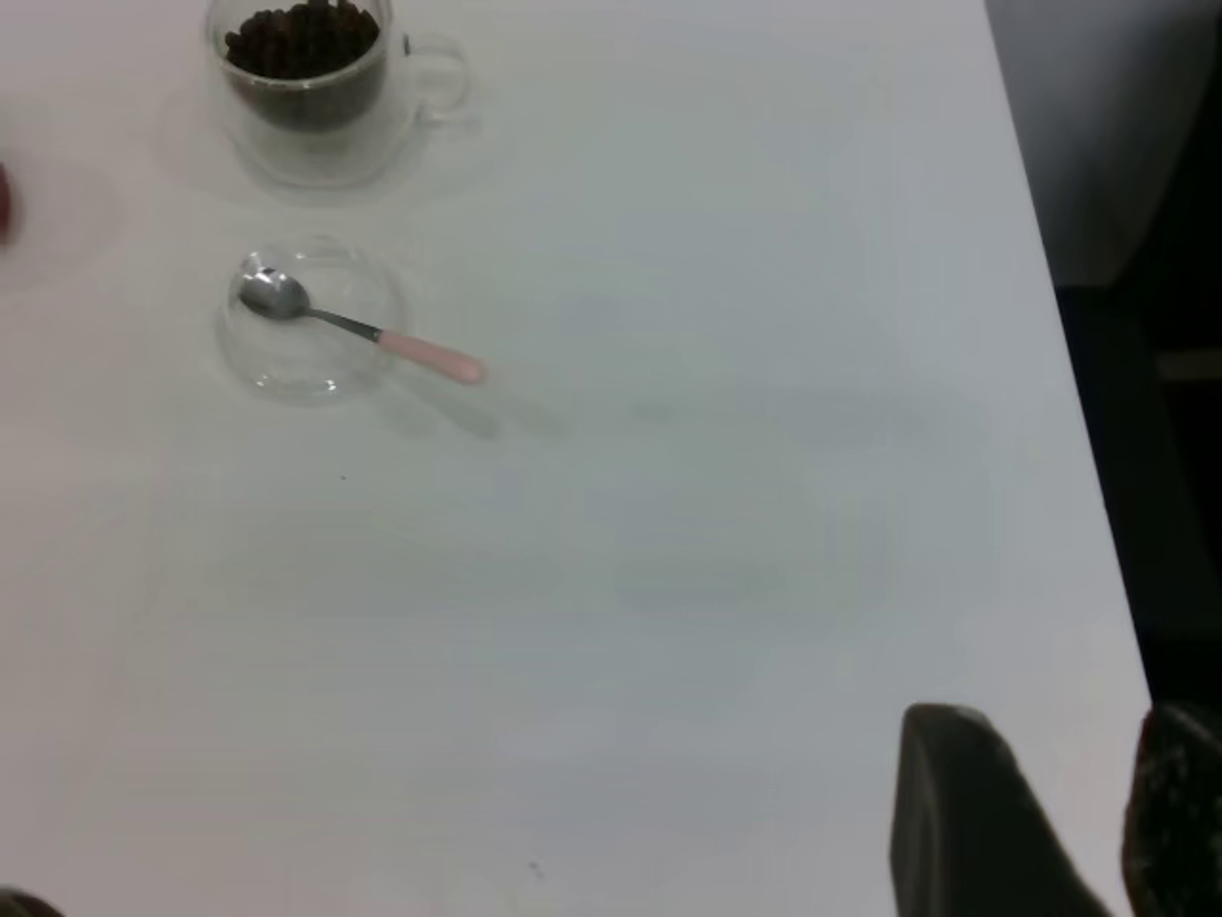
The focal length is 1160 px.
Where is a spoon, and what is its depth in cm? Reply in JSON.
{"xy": [270, 291], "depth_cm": 55.4}
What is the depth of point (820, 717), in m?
0.467
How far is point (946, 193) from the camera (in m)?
0.598
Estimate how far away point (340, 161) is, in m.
0.594
